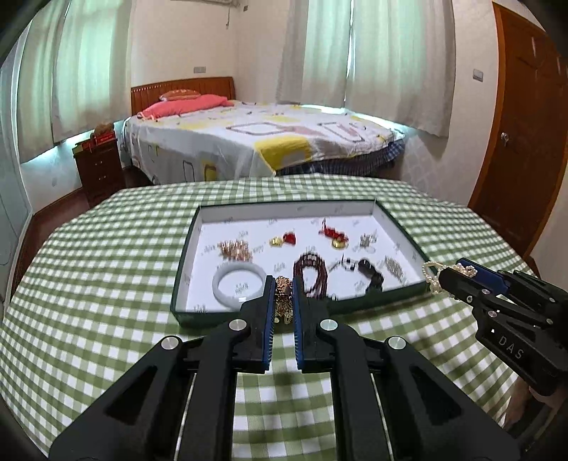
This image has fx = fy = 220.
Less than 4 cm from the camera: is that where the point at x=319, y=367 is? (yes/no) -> No.
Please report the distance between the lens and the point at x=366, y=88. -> ~140.5 cm.
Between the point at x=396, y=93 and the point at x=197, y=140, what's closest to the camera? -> The point at x=197, y=140.
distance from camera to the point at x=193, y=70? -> ~195.8 cm.
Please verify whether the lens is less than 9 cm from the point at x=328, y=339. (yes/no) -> Yes.
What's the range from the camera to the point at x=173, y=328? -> ~20.4 cm.
